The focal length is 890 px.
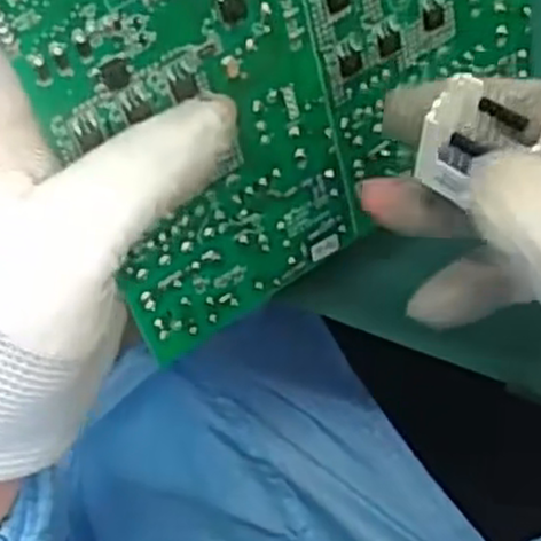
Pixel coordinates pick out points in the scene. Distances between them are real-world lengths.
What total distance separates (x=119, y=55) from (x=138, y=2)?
0.044 ft

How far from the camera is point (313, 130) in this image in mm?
269

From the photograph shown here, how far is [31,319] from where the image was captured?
0.203 metres

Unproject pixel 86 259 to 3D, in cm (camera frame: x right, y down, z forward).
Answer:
(-4.4, -0.2, 20.8)

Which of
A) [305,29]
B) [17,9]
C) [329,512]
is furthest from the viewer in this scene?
[329,512]

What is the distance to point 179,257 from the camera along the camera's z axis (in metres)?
0.263

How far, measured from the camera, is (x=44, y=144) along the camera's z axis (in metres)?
0.220

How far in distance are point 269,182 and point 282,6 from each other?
0.052m

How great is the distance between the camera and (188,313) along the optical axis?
0.905 feet

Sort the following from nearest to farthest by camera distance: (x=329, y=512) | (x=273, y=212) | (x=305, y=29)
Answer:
(x=305, y=29) < (x=273, y=212) < (x=329, y=512)

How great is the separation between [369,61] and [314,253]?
6.4 centimetres

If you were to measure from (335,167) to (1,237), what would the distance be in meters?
0.114

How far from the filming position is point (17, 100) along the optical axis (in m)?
0.215

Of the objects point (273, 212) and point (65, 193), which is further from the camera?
point (273, 212)

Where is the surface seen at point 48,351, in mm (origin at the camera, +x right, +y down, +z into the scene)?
(-53, 19, 206)

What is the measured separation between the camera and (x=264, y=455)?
45.9 cm

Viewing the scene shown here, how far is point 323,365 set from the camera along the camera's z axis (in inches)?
18.67

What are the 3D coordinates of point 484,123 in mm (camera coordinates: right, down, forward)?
(50, -34, 214)

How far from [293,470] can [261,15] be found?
0.274 meters

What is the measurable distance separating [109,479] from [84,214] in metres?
0.289

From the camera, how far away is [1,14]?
20.2 cm
